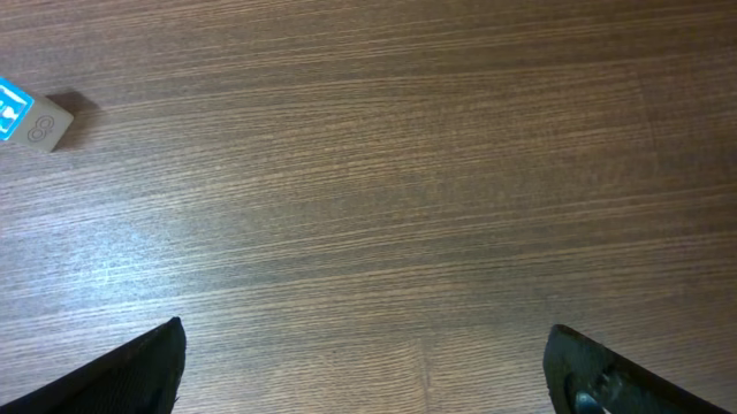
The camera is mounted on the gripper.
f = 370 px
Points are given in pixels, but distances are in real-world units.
the point at (661, 288) to the point at (212, 351) dist: 11.1in
the point at (411, 289) to the point at (411, 383) dist: 2.2in
the point at (282, 98) to the point at (557, 294) dist: 8.5in
the point at (282, 98) camera range: 9.8in
the point at (661, 288) camera distance: 9.0in
the point at (212, 351) distance to camera: 9.2in
